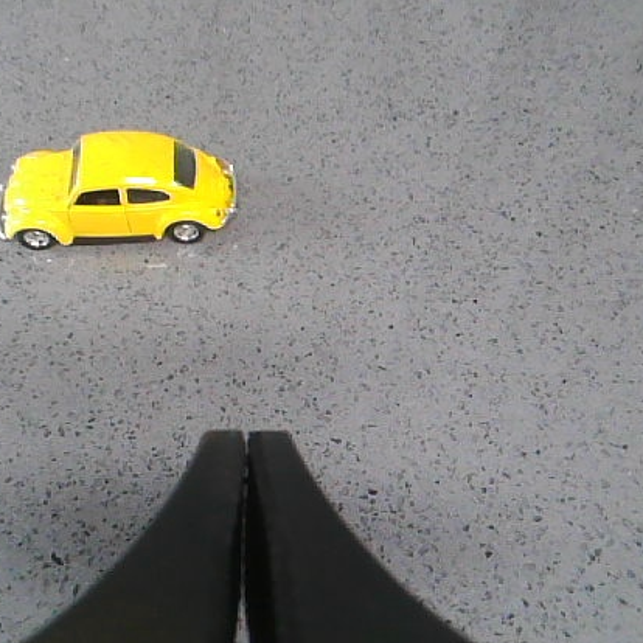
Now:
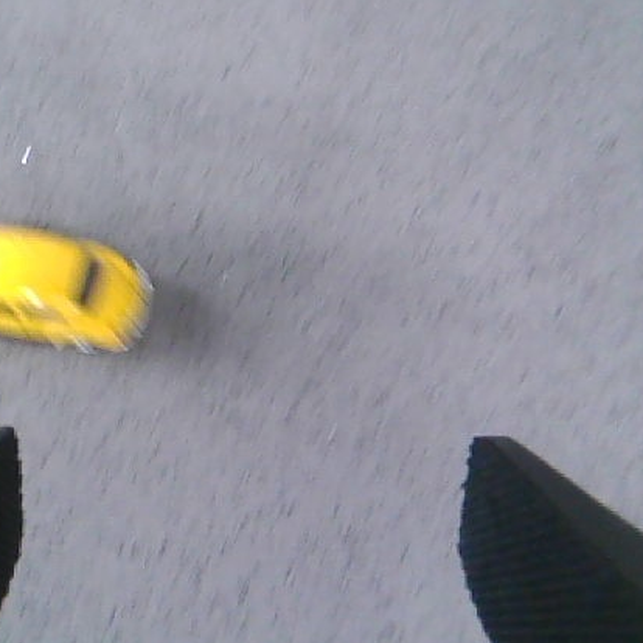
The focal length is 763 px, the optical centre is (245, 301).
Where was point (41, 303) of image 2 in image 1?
moved
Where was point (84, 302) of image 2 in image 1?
moved
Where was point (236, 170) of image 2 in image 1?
[106, 100]
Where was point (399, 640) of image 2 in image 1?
[352, 439]
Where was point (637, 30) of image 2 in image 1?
out of view
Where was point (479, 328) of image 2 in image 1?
[361, 171]
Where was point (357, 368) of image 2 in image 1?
[255, 225]
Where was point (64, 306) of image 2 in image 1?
moved
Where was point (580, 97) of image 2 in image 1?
out of view
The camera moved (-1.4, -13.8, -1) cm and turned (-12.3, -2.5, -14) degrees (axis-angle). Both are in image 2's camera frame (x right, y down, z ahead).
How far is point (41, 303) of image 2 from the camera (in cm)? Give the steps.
Match in image 1: it moved, so can't triangulate
Depth by eye ≈ 28.5 cm
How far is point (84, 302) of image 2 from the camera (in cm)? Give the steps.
Match in image 1: it moved, so can't triangulate
Depth by eye ≈ 28.9 cm
